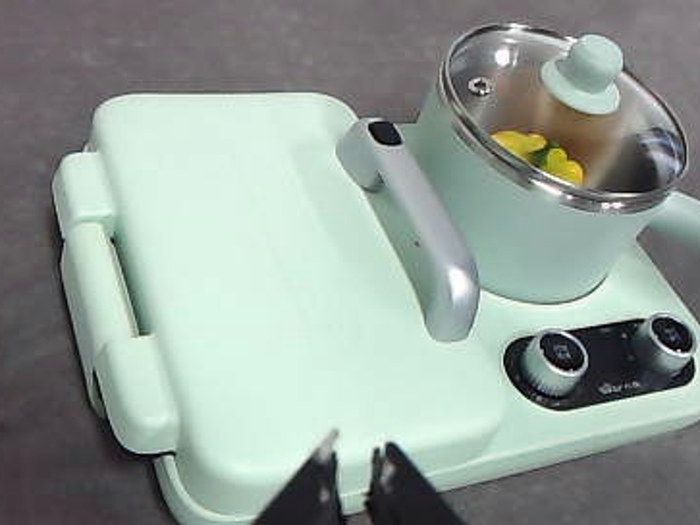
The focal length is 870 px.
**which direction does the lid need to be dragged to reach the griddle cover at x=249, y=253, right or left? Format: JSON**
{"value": "left"}

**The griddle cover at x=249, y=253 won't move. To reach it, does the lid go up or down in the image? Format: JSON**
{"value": "down"}

